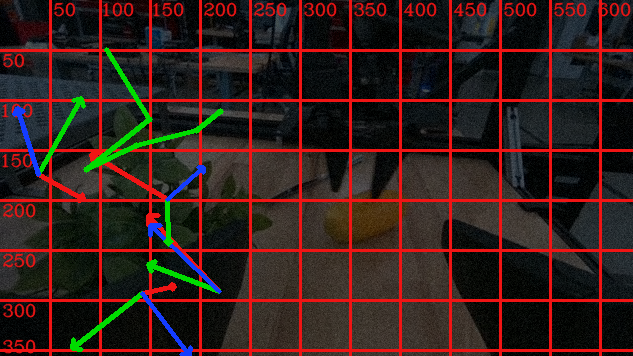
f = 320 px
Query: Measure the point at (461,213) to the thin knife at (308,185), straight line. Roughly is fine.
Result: roughly 223 mm
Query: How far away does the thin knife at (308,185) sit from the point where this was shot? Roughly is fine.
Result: roughly 485 mm
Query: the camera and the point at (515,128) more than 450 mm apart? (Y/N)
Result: Y
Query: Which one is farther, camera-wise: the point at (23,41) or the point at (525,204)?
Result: the point at (23,41)
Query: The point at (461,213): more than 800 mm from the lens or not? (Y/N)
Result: N
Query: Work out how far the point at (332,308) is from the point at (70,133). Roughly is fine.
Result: roughly 250 mm
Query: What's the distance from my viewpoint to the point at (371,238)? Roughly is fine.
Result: roughly 384 mm
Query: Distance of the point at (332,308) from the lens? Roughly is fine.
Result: roughly 289 mm
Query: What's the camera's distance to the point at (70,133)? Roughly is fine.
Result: roughly 229 mm
